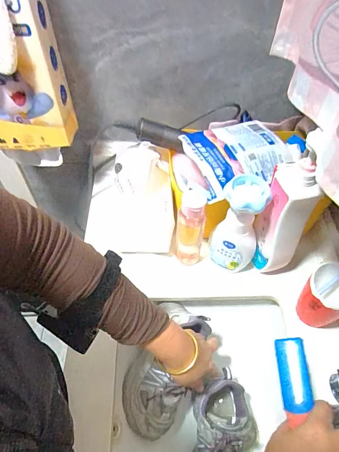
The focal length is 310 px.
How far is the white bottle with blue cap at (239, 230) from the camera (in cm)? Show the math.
Opposite edges: (252, 174), (225, 269)
Physical size ≈ 16.8 cm
Size in the image = sqrt((252 - 225)^2 + (269 - 174)^2) = 99 px
Depth = focal length * physical size / size in the image = 310 * 16.8 / 99 = 52.6 cm
